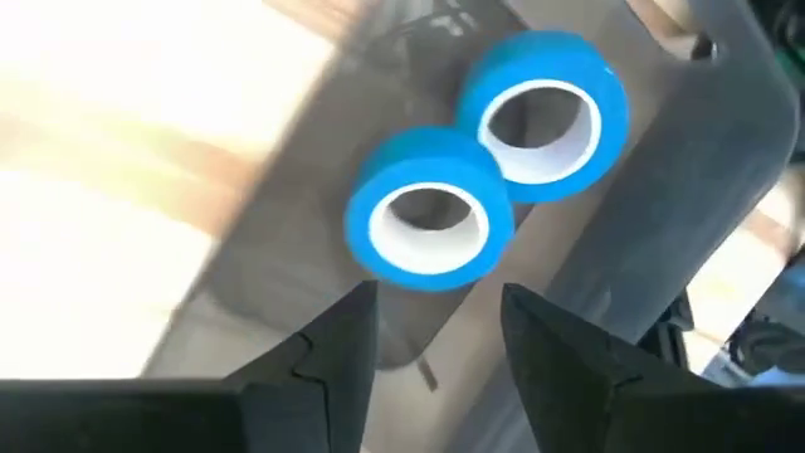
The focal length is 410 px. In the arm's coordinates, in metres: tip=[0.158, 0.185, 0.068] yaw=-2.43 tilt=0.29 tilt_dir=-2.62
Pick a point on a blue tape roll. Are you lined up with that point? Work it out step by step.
Blue tape roll: at (429, 259)
Going straight down, the gripper lands at: (374, 197)
Gap right in the picture ≈ 0.011 m
Gap up in the picture ≈ -0.011 m
Picture right, in the arm's axes = (cos(yaw), sin(yaw)) = (cos(-2.43), sin(-2.43)) = (-0.757, -0.653)
Picture up, in the arm's axes = (-sin(yaw), cos(yaw)) = (0.653, -0.757)
Move = gap right * picture right + gap up * picture up = 0.011 * (-0.757, -0.653) + (-0.011) * (0.653, -0.757) = (-0.016, 0.001) m
Goal = tip + move = (0.158, 0.185) + (-0.016, 0.001) = (0.142, 0.186) m
Length of the move = sqrt((-0.016)^2 + 0.001^2) = 0.016 m
Lined up (within 0.02 m)? 0.016 < 0.02, so yes
